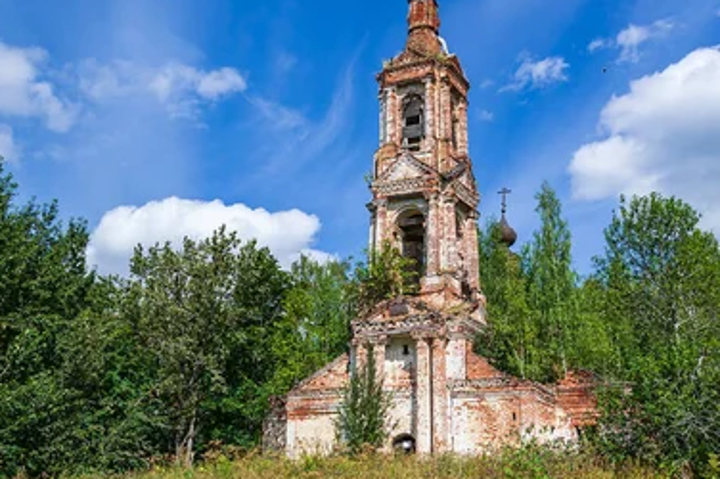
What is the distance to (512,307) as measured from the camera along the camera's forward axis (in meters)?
30.5

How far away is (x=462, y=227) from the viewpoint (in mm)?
28554

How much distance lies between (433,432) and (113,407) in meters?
10.8

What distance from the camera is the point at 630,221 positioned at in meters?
36.2

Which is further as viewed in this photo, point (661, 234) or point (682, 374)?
point (661, 234)

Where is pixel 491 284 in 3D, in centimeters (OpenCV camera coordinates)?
(636, 217, 3602)

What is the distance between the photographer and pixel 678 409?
14.5m

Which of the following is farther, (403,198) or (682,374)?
(403,198)

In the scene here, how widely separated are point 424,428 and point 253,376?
35.9 feet

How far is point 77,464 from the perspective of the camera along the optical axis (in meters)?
21.9

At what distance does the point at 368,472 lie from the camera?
1071 centimetres

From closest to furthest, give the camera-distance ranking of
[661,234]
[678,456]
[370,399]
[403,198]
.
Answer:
[678,456] < [370,399] < [403,198] < [661,234]

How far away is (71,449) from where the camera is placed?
2190cm

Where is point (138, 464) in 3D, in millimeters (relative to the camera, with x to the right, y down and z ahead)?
(-6824, 6986, 24691)

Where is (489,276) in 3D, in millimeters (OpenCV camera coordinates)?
(6401, 1839, 36754)

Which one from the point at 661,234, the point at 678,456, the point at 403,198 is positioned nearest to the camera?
the point at 678,456

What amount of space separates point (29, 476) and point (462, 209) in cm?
1618

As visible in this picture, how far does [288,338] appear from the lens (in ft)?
108

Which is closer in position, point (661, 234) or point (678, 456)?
point (678, 456)

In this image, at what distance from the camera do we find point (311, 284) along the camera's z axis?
136 feet

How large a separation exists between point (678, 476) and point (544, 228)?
21.7 meters

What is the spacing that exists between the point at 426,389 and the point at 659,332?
9316mm

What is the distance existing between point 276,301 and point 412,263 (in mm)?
8257
